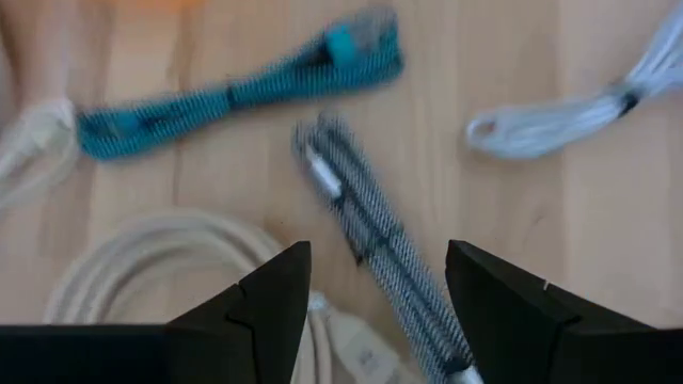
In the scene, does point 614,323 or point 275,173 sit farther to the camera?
point 275,173

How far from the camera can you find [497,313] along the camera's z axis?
76 mm

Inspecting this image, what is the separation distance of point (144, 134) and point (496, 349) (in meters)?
0.173

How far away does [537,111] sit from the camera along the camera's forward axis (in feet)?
0.508

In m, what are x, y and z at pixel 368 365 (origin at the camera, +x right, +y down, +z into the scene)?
(0.012, 0.077, 0.155)

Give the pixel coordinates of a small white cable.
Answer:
[577, 117]

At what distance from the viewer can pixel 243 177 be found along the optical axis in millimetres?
175

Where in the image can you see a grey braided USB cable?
(367, 230)

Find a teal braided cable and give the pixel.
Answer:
[236, 86]

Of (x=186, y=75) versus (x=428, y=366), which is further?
(x=186, y=75)

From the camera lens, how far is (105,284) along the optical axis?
0.172 meters

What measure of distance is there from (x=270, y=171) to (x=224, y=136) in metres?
0.031

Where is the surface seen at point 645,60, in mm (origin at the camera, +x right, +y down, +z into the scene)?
(130, -58, 148)

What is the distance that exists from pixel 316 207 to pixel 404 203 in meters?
0.043

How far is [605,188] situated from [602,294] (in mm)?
49

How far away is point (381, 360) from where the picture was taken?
16.0cm

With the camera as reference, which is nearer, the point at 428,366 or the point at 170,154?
the point at 428,366

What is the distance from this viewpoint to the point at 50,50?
0.634 ft

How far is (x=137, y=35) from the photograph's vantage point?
0.623 feet

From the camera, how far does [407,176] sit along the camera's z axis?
6.61 inches
